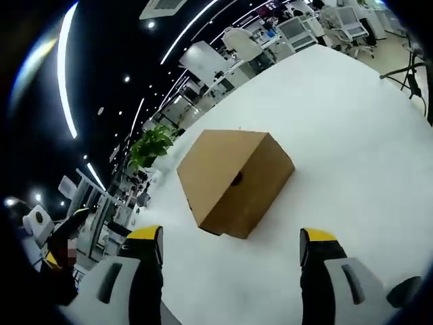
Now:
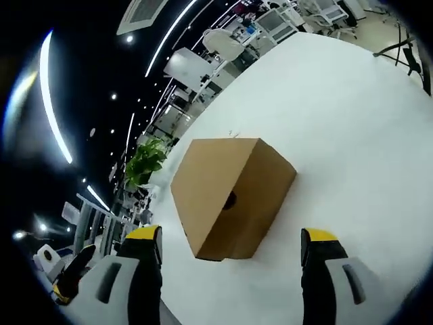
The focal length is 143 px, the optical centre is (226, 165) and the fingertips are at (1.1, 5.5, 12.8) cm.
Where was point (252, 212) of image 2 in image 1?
[250, 197]
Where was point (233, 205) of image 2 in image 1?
[239, 184]
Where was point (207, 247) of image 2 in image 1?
[209, 220]
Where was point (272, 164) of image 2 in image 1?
[275, 158]
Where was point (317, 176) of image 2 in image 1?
[313, 174]
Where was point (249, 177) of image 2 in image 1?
[254, 165]
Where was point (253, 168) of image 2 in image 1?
[258, 158]
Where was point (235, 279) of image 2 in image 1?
[231, 255]
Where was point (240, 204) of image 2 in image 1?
[243, 187]
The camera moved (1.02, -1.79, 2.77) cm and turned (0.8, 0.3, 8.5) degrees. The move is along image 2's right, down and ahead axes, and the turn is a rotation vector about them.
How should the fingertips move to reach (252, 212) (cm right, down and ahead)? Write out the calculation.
Match in image 1: (250, 197)
Lens distortion: too large to triangulate
Depth ≈ 16.3 cm
Right of the camera ≈ 3.0 cm
Down from the camera ≈ 5.7 cm
Offset = (right, down, depth) − fingertips = (3.0, 5.7, 16.3) − (1.1, 5.5, 12.8) = (1.9, 0.2, 3.5) cm
Would closing now pinch that exact spot? no
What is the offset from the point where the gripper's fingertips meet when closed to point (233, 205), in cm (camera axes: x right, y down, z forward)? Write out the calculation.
Match in image 1: (239, 184)
Lens distortion: small
Without the rotation = (239, 184) rotated by (-0.8, -0.3, -8.5) degrees = (241, 184)
Disparity in y = 184 − 205 = -21 px
Pixels from centre = 184 − 165 = 19 px
Depth = (focal length × move down − pixels from centre × move ahead) / disparity = (143 × (-1.79) − 19 × 2.77) / (-21) = (-255.97 − 52.63) / (-21) = -308.6 / (-21) = 14.7 cm
Right of the camera ≈ 0.7 cm
Down from the camera ≈ 4.3 cm
Offset = (right, down, depth) − fingertips = (0.7, 4.3, 14.7) − (1.1, 5.5, 12.8) = (-0.4, -1.2, 1.9) cm
Would closing now pinch that exact spot? no
